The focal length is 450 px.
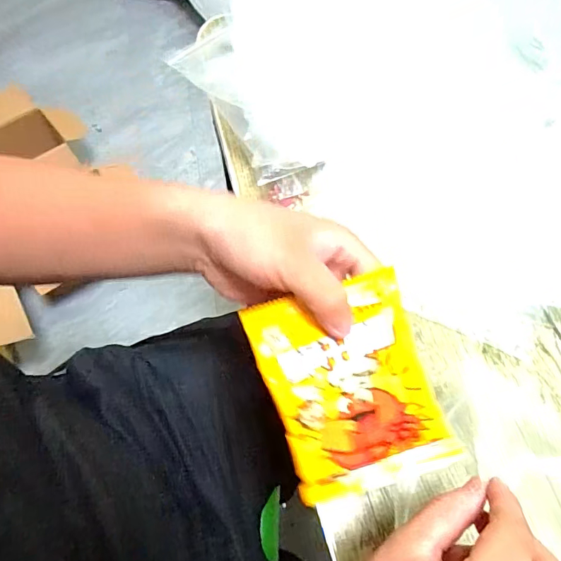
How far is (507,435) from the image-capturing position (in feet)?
1.03

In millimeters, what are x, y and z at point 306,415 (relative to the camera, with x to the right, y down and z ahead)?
(15, 78, 259)

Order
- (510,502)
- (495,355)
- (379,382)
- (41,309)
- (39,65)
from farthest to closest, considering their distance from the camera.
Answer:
(39,65)
(41,309)
(495,355)
(379,382)
(510,502)

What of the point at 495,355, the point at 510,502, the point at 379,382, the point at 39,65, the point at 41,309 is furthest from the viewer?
the point at 39,65

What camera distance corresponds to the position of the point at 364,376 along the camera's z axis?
0.26 meters

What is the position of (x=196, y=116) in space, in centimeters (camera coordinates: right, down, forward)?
(-27.2, -52.6, 143.2)

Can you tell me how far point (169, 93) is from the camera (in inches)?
56.71

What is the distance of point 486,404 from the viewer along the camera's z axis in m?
0.33

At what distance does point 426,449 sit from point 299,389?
0.281 ft

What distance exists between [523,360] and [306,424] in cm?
19.8

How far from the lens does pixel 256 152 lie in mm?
403

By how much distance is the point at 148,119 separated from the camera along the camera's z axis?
1432mm

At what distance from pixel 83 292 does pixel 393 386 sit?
1.08 m

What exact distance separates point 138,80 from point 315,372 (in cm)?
155.0

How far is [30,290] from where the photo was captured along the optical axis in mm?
1107

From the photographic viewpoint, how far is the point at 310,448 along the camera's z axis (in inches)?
10.24

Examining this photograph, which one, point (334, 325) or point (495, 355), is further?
point (495, 355)

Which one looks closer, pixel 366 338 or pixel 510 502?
pixel 510 502

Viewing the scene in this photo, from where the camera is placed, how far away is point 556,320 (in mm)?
361

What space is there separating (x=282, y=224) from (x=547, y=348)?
24.7 cm

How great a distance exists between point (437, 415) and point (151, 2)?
1.87 metres

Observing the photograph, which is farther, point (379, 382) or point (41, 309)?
point (41, 309)

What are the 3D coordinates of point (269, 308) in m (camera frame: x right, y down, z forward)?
(-0.006, 0.016, 0.262)
